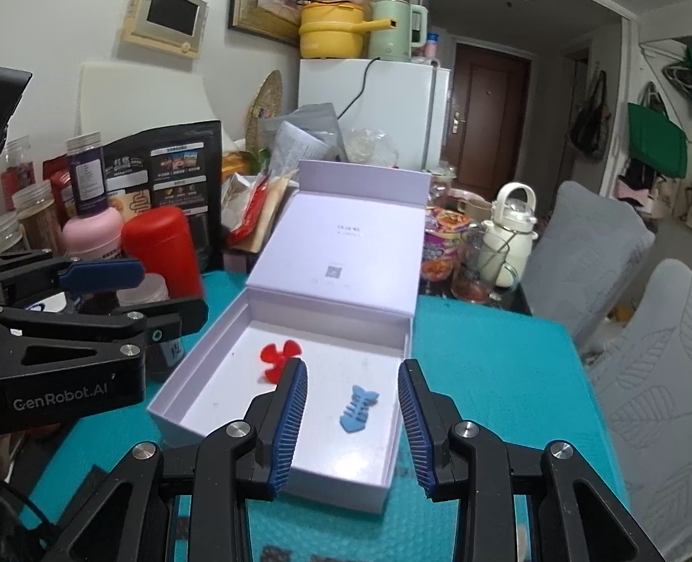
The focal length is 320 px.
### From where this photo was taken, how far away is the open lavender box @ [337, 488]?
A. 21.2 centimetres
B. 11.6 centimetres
A.

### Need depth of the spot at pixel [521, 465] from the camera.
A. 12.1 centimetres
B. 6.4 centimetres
B.

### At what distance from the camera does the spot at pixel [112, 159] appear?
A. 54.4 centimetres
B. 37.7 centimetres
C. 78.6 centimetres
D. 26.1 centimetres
B.

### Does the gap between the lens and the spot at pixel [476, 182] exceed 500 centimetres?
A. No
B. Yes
A.

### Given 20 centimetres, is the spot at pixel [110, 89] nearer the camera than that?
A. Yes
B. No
B.

